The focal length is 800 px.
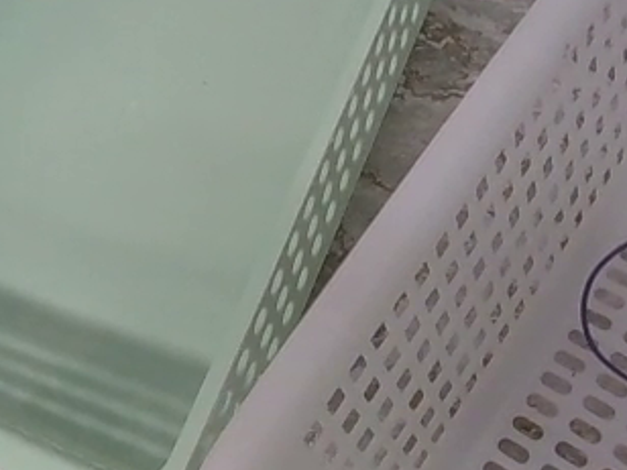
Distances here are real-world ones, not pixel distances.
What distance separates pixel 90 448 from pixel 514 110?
0.198 m

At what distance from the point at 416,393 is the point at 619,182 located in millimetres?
124

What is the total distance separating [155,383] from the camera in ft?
1.010

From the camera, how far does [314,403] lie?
19.7 centimetres

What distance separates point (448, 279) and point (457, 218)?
2.2 centimetres

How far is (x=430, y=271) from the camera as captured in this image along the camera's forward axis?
221 mm

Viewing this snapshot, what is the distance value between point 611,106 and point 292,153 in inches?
5.09

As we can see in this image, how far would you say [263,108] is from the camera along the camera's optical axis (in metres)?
0.359

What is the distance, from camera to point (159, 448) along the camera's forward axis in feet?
0.970

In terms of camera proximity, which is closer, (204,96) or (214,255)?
(214,255)

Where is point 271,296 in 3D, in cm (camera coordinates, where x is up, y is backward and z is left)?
(-1.8, -24.1, 1.3)

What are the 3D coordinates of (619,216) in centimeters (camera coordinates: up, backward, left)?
(0.7, -30.8, -11.5)

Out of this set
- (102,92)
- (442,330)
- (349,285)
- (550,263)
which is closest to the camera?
(349,285)

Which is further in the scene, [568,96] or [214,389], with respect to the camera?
[568,96]

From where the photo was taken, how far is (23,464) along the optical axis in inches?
8.55

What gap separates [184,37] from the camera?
0.387 meters

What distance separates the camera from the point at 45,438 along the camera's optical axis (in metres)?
0.305

